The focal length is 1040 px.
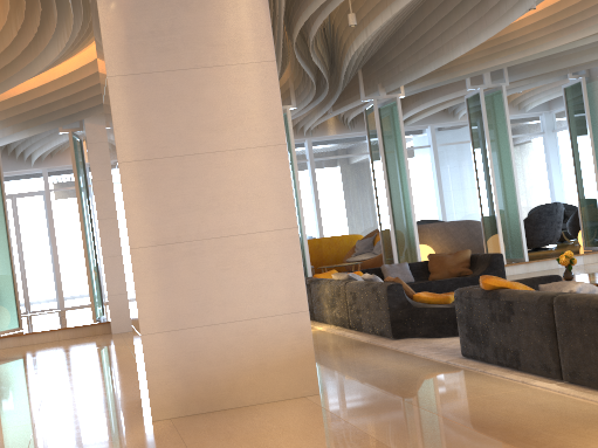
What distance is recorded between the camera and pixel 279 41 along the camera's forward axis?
1339cm

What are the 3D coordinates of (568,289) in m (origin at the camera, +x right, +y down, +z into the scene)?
(1.84, 0.45, 7.12)

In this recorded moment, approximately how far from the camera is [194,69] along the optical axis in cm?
759

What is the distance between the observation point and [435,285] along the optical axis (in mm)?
14312

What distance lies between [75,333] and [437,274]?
614cm

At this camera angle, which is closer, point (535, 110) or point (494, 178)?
point (494, 178)

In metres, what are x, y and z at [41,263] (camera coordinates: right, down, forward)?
(-5.99, 0.93, 24.06)

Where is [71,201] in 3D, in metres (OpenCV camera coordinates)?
(-5.32, -0.52, 24.26)

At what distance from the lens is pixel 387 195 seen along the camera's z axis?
18.2 metres

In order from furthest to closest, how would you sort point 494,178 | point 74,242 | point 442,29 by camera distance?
point 74,242
point 494,178
point 442,29

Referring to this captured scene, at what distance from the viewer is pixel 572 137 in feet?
65.0

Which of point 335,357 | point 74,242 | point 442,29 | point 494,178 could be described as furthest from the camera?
point 74,242

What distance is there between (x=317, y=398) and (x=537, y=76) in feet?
44.5

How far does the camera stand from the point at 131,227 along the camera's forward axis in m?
7.45

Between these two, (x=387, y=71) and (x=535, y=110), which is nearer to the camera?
(x=387, y=71)

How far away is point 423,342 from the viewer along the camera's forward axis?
10013mm

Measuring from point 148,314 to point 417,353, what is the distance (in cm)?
283

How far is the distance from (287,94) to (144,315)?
39.7 ft

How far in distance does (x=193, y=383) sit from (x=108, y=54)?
8.04 ft

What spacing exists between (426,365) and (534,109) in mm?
18816

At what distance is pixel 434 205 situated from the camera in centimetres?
2610

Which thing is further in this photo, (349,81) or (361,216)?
(361,216)

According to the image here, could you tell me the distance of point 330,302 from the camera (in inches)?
506
